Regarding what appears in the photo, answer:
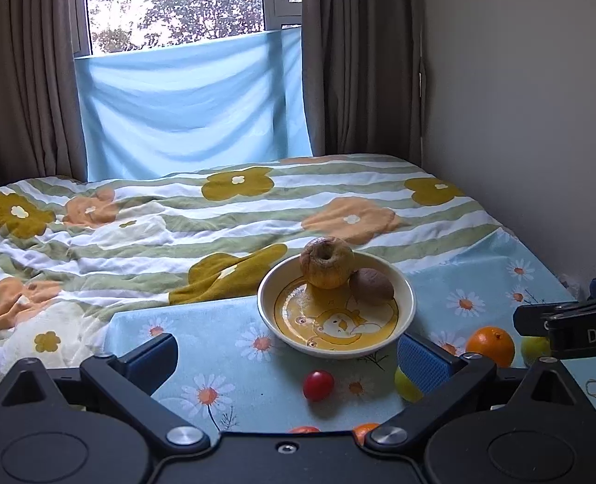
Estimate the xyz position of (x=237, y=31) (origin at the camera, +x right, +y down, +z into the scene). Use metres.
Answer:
(-0.276, -0.993, 1.396)

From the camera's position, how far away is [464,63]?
43.87 inches

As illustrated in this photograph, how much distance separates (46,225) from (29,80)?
0.70 m

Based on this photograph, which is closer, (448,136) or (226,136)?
(448,136)

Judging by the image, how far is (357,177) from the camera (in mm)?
1269

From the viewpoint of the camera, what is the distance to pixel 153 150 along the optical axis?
1.54 m

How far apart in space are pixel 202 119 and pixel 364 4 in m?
0.93

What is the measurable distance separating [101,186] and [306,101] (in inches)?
38.45

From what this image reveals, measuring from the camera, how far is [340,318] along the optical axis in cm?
42.5

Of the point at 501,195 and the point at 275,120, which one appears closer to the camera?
the point at 501,195

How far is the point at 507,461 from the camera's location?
0.05 m

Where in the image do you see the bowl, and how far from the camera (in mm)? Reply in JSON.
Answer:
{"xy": [407, 303], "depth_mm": 417}

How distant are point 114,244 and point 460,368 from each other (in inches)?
41.09

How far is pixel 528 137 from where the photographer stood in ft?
2.98

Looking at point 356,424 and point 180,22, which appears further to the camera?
point 180,22

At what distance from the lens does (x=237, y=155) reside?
5.409 ft

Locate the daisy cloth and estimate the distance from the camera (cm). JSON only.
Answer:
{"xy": [219, 344], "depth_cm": 40.0}

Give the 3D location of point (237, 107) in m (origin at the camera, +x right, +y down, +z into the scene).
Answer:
(-0.285, -0.641, 1.548)

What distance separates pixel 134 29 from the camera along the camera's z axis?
125.7 cm
